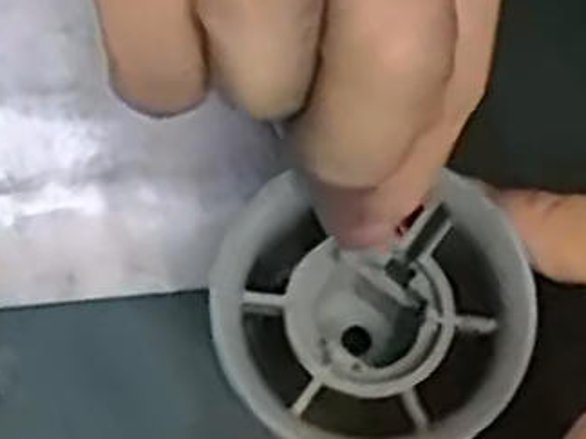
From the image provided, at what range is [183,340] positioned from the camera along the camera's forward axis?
0.870ft

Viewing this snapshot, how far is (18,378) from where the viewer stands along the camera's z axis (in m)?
0.258

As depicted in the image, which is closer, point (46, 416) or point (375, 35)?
point (375, 35)

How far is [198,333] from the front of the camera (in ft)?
0.871

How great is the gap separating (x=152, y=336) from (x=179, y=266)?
0.055 ft

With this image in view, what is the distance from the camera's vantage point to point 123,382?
262mm

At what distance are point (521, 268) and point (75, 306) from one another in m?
0.100

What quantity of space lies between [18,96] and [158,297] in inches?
2.35

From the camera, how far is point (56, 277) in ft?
0.865

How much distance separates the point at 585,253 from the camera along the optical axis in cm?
22.1

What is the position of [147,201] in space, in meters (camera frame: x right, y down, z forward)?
(-0.033, -0.004, 0.272)

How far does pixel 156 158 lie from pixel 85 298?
37 mm

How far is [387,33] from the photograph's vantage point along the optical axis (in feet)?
0.479

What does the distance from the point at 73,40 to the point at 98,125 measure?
2.4cm

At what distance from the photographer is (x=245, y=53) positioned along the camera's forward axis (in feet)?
0.496

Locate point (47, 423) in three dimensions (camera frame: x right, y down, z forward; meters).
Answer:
(-0.053, 0.044, 0.258)

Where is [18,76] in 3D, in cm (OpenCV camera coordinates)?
(-6.5, -3.4, 28.1)

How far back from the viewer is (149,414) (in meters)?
0.262
